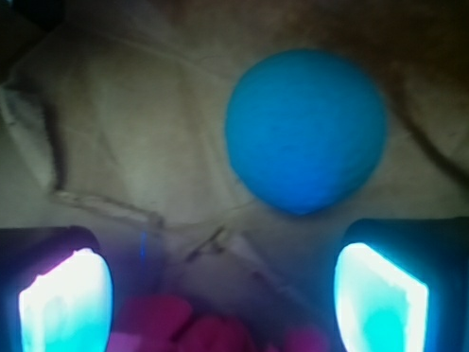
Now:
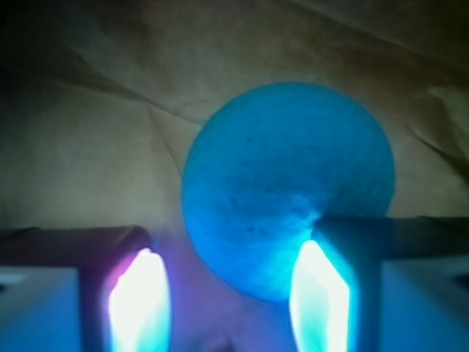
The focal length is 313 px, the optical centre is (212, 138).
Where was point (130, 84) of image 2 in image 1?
[164, 39]
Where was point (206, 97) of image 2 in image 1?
[220, 54]
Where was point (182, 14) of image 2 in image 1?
out of view
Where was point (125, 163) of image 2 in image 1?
[157, 98]
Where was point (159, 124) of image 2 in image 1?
[183, 71]
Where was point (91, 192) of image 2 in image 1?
[133, 117]
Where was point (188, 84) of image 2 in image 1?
[207, 43]
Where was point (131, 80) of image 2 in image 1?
[165, 37]
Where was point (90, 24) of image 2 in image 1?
out of view
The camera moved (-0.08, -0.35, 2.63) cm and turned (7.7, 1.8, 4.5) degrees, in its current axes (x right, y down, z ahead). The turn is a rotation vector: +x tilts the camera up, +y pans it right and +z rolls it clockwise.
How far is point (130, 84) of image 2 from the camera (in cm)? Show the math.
Match in image 1: (164, 39)
Lens distortion: small
With the camera's turn undone = (164, 39) rotated by (-7.7, -1.8, -4.5) degrees = (150, 87)
Disparity in x = 150 - 130 = 20 px
Pixels from centre = 150 - 212 = -62 px
Depth = (focal length * move right - pixels from centre * move ahead) / disparity = (313 * (-0.08) - (-62) * 2.63) / 20 = (-25.04 - (-163.06)) / 20 = 138.02 / 20 = 6.9 cm
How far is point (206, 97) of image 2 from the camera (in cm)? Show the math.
Match in image 1: (220, 54)
Lens distortion: small
With the camera's turn undone = (220, 54) rotated by (-7.7, -1.8, -4.5) degrees = (205, 98)
Disparity in x = 205 - 206 = -1 px, too small to triangulate
Depth ≈ 7.6 cm
